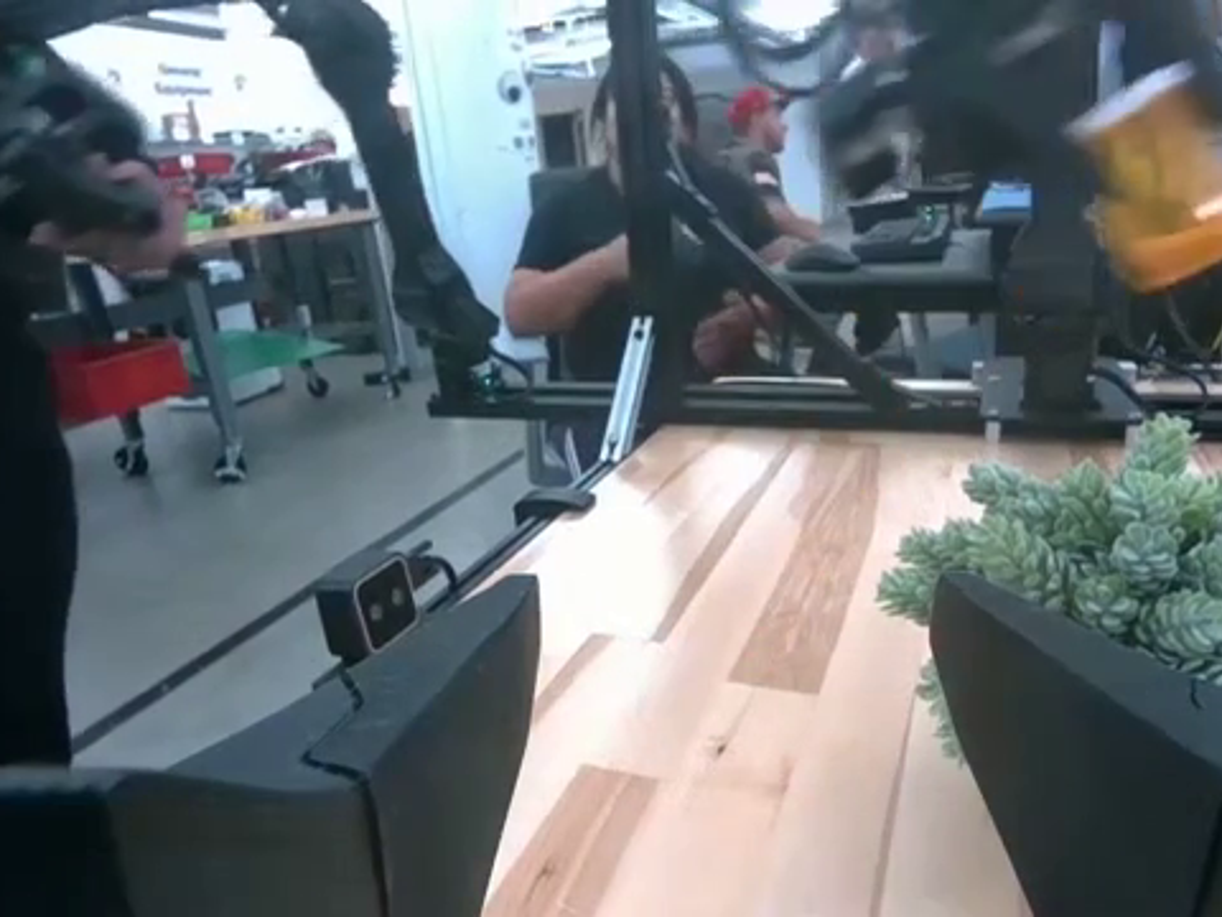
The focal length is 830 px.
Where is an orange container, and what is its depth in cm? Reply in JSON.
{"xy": [1162, 177], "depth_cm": 28.0}
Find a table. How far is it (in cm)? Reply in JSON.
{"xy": [721, 612], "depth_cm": 48.2}
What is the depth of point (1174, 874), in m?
0.06
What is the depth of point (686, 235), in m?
0.79
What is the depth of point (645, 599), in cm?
50.2
